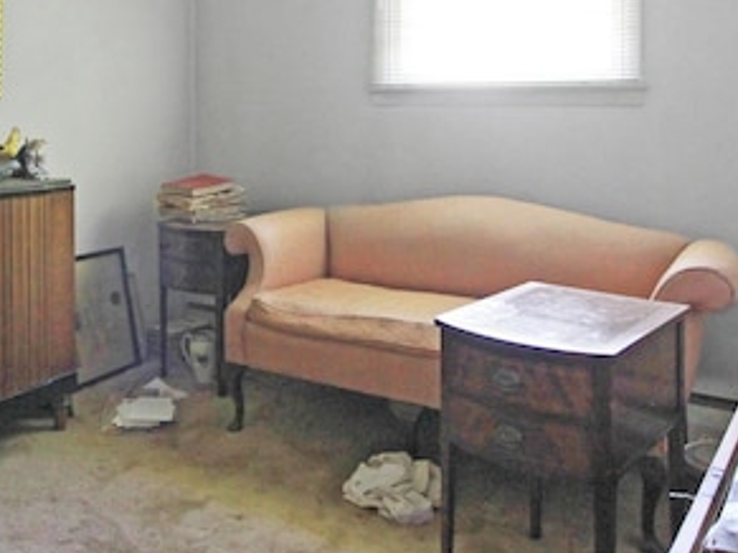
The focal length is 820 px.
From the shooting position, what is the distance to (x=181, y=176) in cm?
424

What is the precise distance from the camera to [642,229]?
316 cm

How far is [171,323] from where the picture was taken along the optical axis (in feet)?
13.5

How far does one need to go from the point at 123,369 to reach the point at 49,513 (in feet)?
4.49

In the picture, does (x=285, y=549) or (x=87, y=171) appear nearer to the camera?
(x=285, y=549)

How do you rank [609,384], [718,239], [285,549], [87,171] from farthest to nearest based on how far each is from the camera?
[87,171]
[718,239]
[285,549]
[609,384]

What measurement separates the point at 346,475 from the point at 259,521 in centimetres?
42

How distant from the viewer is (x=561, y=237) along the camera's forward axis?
321cm

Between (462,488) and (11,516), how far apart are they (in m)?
1.42

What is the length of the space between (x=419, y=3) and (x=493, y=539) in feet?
7.45

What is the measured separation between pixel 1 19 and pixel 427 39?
1829mm

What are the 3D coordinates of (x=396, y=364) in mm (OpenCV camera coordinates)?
(84, 281, 2763)

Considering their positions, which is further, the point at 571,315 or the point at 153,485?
the point at 153,485

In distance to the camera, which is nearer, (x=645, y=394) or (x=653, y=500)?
(x=645, y=394)

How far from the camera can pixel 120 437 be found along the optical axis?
121 inches

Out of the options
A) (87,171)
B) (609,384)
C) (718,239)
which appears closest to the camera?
(609,384)

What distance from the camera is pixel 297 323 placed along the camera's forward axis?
2.97m

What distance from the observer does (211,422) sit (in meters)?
3.27

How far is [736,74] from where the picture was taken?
3020 millimetres

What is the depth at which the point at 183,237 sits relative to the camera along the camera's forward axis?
352 cm

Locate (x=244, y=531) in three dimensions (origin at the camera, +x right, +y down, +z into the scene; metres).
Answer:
(-0.37, 0.73, 2.44)

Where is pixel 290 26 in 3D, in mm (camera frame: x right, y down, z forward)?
(-389, -1226, 3891)

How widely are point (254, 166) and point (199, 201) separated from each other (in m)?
0.60
